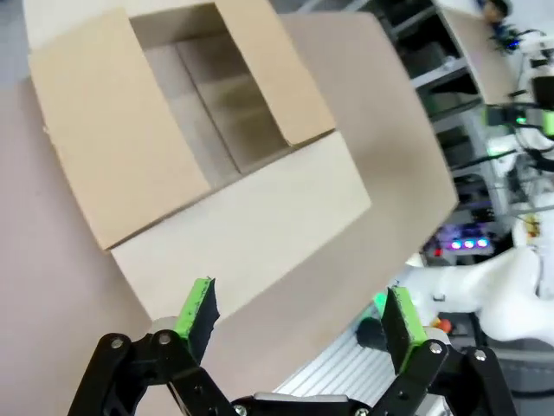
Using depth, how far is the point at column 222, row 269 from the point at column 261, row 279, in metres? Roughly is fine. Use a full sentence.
The Euclidean distance from the point at column 222, row 269 to the point at column 261, row 279 measures 0.05 metres.
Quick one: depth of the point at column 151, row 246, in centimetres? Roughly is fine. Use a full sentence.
From the lens, the point at column 151, row 246 is about 28 centimetres away.
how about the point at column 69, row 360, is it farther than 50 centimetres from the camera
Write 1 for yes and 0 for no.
0
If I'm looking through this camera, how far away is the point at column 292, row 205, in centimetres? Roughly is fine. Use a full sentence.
The point at column 292, row 205 lies at roughly 39 centimetres from the camera.
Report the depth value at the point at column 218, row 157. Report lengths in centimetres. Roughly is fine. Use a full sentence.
The z-distance from the camera to the point at column 218, row 157 is 47 centimetres.
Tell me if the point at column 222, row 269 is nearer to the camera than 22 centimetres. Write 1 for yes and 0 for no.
0
